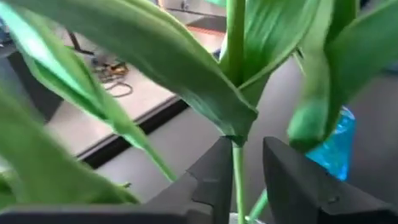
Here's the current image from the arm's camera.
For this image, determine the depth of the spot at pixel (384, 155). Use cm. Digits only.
33.8

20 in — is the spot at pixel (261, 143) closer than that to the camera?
Yes

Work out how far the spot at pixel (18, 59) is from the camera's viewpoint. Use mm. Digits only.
1987

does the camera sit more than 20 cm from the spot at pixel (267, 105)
Yes

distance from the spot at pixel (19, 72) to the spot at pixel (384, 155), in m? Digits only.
2.224

